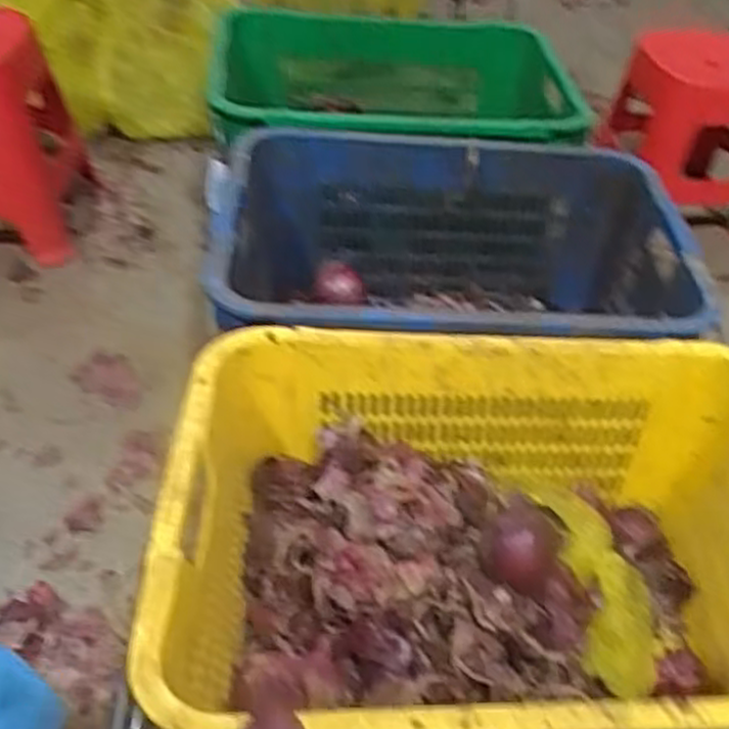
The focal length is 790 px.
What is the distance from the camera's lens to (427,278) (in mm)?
1349

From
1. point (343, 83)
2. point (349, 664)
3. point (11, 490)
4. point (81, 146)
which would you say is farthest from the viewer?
point (343, 83)

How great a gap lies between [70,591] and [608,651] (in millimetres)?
636

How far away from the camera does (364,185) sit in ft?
4.037

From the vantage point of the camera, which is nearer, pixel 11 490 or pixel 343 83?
pixel 11 490

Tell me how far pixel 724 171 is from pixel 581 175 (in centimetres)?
62.6

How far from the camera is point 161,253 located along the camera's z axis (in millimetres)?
1495

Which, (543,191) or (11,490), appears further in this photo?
(543,191)

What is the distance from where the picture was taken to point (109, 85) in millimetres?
1666

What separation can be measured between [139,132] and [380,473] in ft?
3.823

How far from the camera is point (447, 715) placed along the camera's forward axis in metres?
0.536

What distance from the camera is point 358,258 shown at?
4.315 feet

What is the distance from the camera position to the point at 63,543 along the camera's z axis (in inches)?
39.96

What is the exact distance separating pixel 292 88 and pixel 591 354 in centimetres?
96.1

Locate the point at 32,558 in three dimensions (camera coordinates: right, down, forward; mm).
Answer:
(-400, 241, 1000)

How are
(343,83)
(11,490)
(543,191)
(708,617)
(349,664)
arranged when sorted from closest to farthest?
(349,664) → (708,617) → (11,490) → (543,191) → (343,83)

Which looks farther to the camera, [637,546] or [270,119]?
[270,119]

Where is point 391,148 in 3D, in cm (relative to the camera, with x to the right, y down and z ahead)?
(4.5, -30.6, 117.6)

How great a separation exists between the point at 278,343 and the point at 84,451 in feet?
1.406

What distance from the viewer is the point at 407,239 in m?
1.290

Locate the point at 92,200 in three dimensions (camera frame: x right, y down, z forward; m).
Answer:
(-0.492, -0.294, 1.578)

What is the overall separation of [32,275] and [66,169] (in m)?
0.293

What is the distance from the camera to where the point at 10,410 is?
3.899ft
